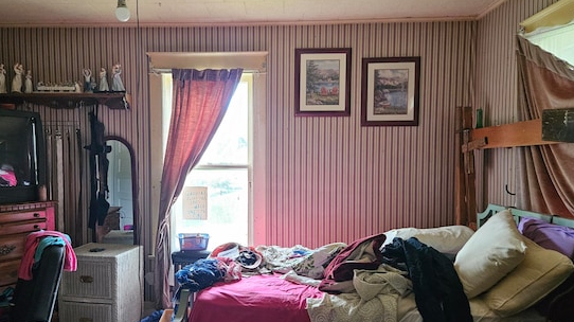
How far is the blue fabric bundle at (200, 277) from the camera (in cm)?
214.6
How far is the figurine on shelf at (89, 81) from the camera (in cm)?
329.3
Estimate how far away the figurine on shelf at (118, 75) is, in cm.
327.3
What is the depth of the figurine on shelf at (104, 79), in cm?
327.7
